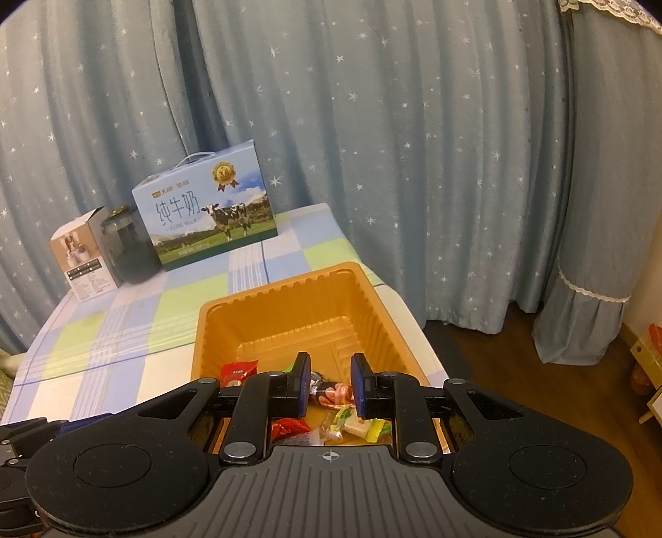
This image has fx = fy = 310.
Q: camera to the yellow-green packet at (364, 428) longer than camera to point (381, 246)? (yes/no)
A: no
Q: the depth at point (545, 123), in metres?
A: The depth is 0.809 m.
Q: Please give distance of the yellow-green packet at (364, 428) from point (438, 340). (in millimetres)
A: About 1130 mm apart.
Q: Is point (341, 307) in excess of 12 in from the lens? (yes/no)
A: yes
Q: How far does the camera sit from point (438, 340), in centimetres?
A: It's about 129.1 cm away.
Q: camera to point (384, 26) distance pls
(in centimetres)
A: I'd estimate 61.4 cm.
